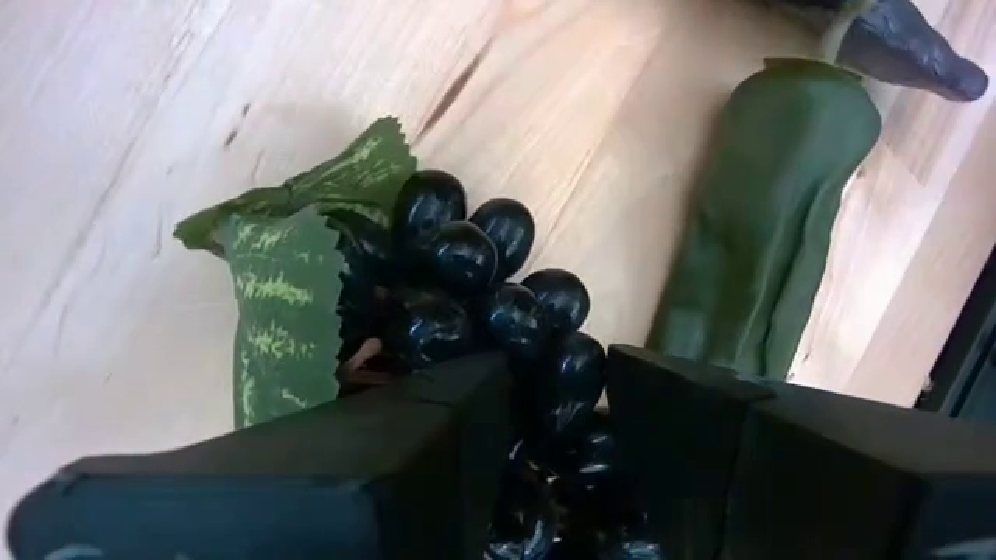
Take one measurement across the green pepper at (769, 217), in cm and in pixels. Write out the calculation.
True span: about 3.9 cm
Opposite edges: (699, 190), (828, 240)
Span in pixels = sqrt((828 - 699)^2 + (240 - 190)^2) = 138 px
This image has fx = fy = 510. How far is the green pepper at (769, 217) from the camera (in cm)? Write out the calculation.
Distance from the camera = focal length * true span / span in pixels = 510 * 3.9 / 138 = 14.4 cm
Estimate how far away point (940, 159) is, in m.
0.20
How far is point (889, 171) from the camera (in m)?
0.19
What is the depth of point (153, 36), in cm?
10.2
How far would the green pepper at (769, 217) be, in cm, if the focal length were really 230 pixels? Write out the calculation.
Distance from the camera = focal length * true span / span in pixels = 230 * 3.9 / 138 = 6.5 cm
